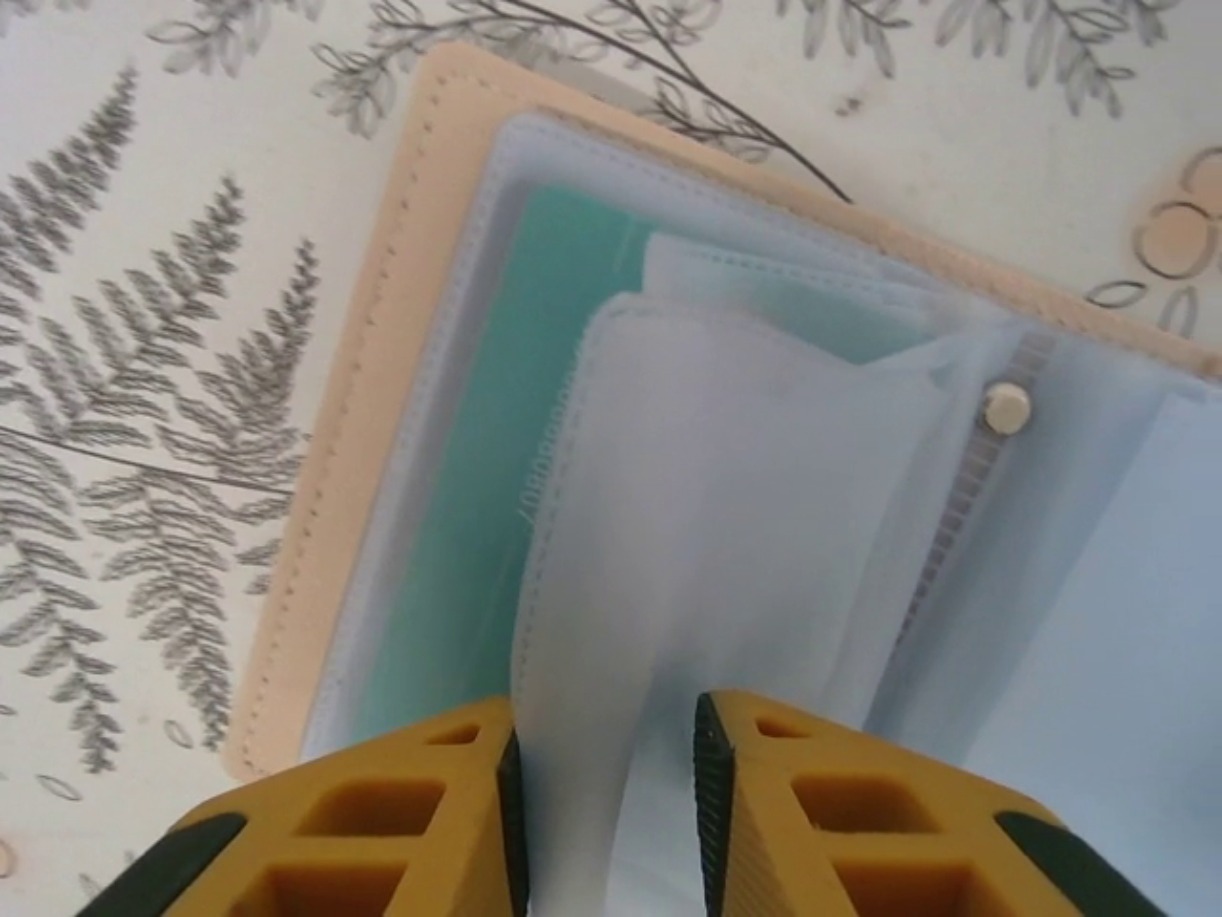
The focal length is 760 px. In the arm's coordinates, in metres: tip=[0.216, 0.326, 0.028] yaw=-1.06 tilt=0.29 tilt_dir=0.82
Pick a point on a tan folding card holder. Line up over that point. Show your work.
Tan folding card holder: at (468, 94)
Going straight down, the gripper lands at: (617, 731)
Gap right in the picture ≈ -0.020 m
Gap up in the picture ≈ 0.078 m
Picture right, in the arm's axes = (cos(yaw), sin(yaw)) = (cos(-1.06), sin(-1.06)) = (0.489, -0.872)
Picture up, in the arm's axes = (-sin(yaw), cos(yaw)) = (0.872, 0.489)
Move = gap right × picture right + gap up × picture up = -0.020 × (0.489, -0.872) + 0.078 × (0.872, 0.489) = (0.058, 0.056) m
Goal = tip + move = (0.216, 0.326) + (0.058, 0.056) = (0.274, 0.382) m
Distance to move = √(0.058² + 0.056²) = 0.081 m
Lined up before the move (within 0.02 m)? 0.081 ≥ 0.02, so no
